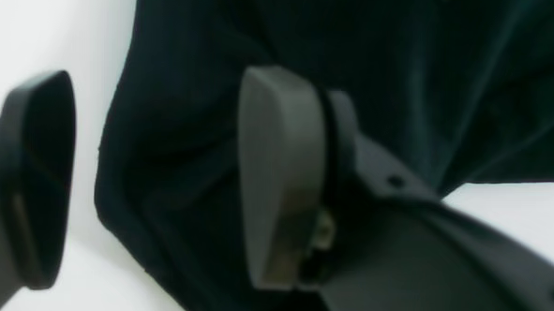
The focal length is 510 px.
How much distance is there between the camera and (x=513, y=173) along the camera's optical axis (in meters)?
0.209

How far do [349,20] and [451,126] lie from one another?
0.050 metres

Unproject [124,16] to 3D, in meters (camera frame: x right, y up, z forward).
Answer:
(-0.057, 0.052, 0.180)

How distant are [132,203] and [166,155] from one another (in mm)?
22

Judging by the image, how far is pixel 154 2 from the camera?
177 millimetres

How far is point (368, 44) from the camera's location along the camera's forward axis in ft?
0.608

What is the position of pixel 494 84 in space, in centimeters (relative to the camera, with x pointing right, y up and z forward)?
(7.2, 2.4, 19.1)

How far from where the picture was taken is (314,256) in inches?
3.81

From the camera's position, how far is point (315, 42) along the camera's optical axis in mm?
188

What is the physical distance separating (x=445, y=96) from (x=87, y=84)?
12.5 cm

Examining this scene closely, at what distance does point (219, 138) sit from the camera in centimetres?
18.7

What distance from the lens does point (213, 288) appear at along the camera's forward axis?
189 mm

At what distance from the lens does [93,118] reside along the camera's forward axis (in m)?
0.185

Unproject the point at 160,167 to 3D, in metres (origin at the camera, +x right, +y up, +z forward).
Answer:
(-0.043, -0.004, 0.185)

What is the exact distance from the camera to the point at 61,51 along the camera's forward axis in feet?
0.587
